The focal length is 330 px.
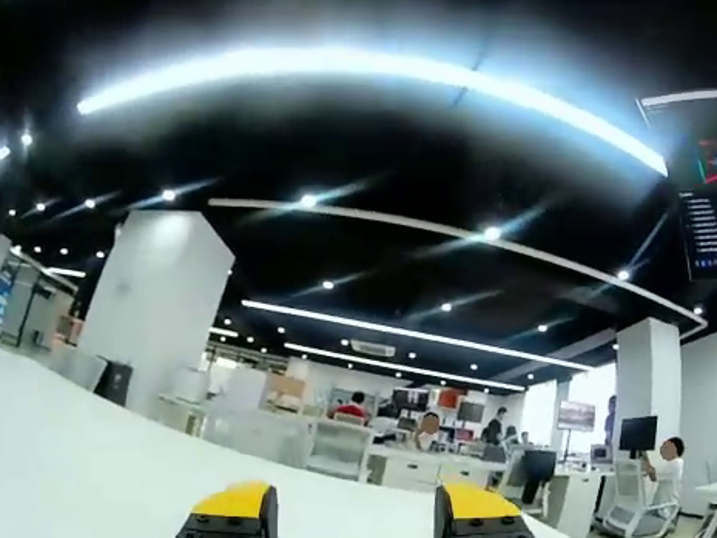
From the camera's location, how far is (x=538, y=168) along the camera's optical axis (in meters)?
2.277

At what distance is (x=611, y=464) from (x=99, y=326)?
5.489m

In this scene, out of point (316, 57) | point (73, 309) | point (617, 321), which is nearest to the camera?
point (316, 57)

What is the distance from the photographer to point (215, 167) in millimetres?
3006

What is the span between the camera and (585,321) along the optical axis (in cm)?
401.3

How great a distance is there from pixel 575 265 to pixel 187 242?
12.481ft

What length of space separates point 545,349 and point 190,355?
18.363 feet

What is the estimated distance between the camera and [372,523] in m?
0.507

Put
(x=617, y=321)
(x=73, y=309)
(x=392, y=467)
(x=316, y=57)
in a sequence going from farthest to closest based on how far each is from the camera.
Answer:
1. (x=617, y=321)
2. (x=73, y=309)
3. (x=392, y=467)
4. (x=316, y=57)

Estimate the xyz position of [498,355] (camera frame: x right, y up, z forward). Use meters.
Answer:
(2.400, -1.393, 5.048)

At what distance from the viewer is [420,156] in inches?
101.00

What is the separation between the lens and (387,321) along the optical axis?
17.199 feet

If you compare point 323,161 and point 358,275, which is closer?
point 323,161

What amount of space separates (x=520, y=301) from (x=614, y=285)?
1361mm

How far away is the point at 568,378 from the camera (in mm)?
5249

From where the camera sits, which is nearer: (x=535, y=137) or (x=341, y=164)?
(x=535, y=137)

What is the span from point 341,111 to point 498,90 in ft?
4.145

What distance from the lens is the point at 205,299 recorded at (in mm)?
3316

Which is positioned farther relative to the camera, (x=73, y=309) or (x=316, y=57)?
(x=73, y=309)

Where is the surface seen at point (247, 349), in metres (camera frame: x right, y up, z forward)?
(-1.866, -1.302, 5.126)

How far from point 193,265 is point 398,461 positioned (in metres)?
2.619

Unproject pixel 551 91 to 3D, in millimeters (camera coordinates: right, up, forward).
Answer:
(1192, 1189, 1585)

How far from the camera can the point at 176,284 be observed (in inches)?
108.85
